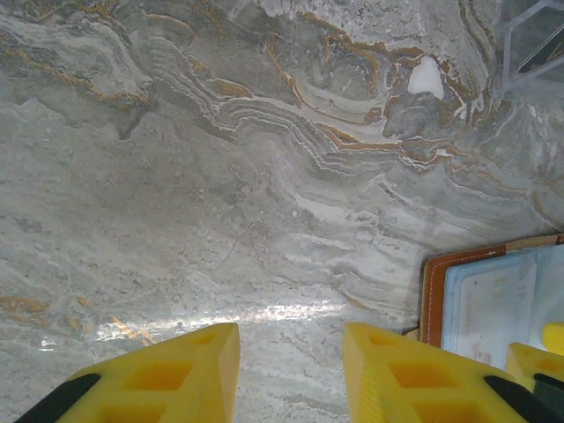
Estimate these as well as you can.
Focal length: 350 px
As far as I can tell, pixel x=217, y=336 is 8.0 cm from the camera.
As far as I can tell, the card holder at x=432, y=291 is 18.2 cm from the camera.
As far as I can tell, pixel x=469, y=85 is 17.1 cm from the camera.
As far as I can tell, pixel x=182, y=373 is 6.9 cm from the camera.
As far as I can tell, pixel x=117, y=33 is 11.5 cm from the camera.
As far as I can tell, pixel x=65, y=45 is 11.0 cm from the camera.
